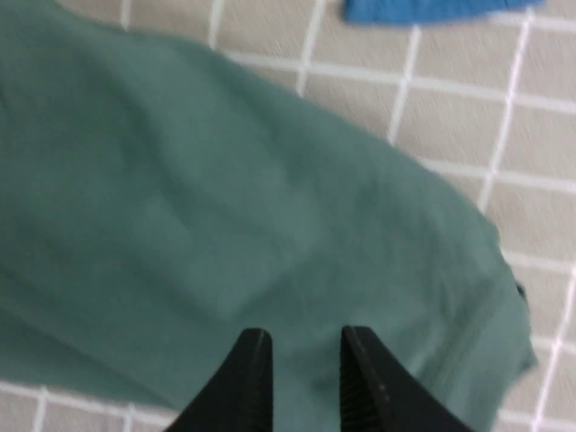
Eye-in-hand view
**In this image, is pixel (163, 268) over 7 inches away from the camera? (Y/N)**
Y

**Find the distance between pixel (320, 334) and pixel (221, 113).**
4.6 inches

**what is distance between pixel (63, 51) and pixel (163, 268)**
4.4 inches

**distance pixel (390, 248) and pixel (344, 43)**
4.0 inches

